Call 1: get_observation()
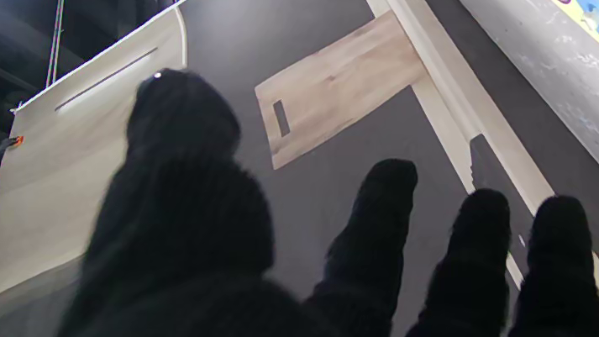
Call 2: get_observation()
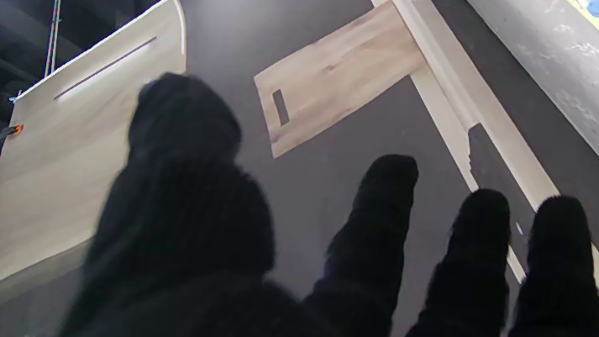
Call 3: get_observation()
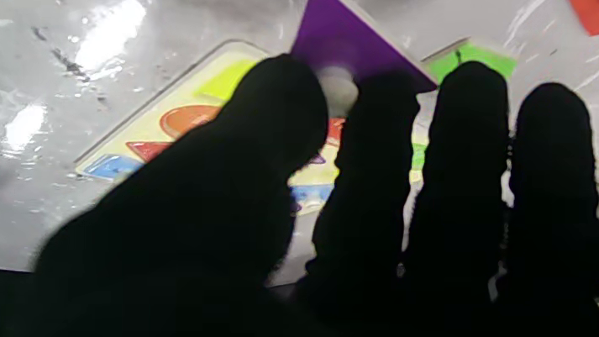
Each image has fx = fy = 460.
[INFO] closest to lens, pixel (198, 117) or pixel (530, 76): pixel (530, 76)
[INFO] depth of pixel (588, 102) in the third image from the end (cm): 35.5
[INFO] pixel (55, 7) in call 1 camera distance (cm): 320.8
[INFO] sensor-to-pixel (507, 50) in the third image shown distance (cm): 18.4
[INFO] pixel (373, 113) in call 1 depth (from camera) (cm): 74.4
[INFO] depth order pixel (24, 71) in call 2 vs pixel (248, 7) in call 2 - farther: pixel (24, 71) in call 2
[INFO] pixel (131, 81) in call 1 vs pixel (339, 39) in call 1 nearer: pixel (339, 39) in call 1
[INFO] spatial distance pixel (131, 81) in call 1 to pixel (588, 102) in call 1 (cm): 103.7
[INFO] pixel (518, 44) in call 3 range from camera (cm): 17.8
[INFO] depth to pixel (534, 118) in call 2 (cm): 57.3
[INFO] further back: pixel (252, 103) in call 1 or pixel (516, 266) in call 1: pixel (252, 103) in call 1
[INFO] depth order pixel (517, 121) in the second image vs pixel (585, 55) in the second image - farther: pixel (517, 121) in the second image
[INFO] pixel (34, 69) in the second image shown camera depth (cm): 315.8
